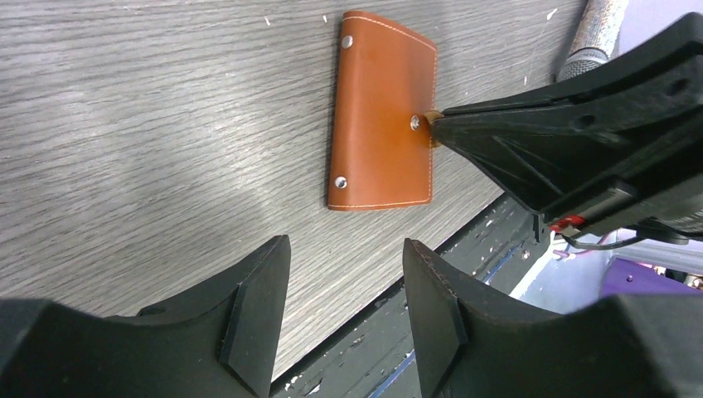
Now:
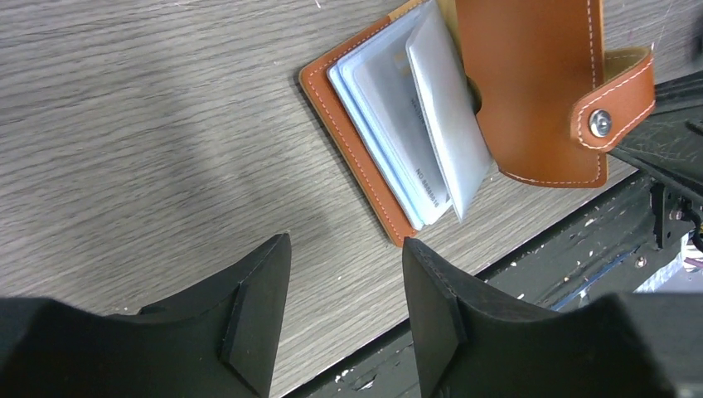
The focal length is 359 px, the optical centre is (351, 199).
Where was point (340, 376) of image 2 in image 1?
[289, 383]
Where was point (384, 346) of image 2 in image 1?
[329, 348]
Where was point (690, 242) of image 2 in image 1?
[557, 237]
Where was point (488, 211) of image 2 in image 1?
[414, 216]
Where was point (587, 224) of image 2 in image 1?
[487, 224]
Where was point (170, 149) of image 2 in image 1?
[116, 158]
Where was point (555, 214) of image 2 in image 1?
[464, 217]
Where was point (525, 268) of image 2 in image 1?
hidden
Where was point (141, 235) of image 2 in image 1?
[81, 253]
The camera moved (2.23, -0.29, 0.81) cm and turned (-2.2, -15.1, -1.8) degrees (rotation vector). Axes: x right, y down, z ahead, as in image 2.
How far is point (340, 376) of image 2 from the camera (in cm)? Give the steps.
In image 1: (289, 383)
Lens distortion: small
Corrected for the turn = (289, 383) rotated by (2.2, 15.1, 1.8) degrees = (379, 363)
Shift in x = 379 - 340 = 39 px
Pixels from centre = 379 - 351 = 28 px
Depth = (focal length × move right - pixels from centre × move ahead) / shift = (359 × 2.23 - 28 × 0.81) / 39 = (800.57 - 22.68) / 39 = 777.89 / 39 = 19.9 cm
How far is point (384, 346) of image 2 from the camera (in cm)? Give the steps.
In image 1: (329, 348)
Lens distortion: small
Corrected for the turn = (329, 348) rotated by (2.2, 15.1, 1.8) degrees = (420, 335)
Shift in x = 420 - 384 = 36 px
Pixels from centre = 420 - 351 = 69 px
Depth = (focal length × move right - pixels from centre × move ahead) / shift = (359 × 2.23 - 69 × 0.81) / 36 = (800.57 - 55.89) / 36 = 744.68 / 36 = 20.7 cm
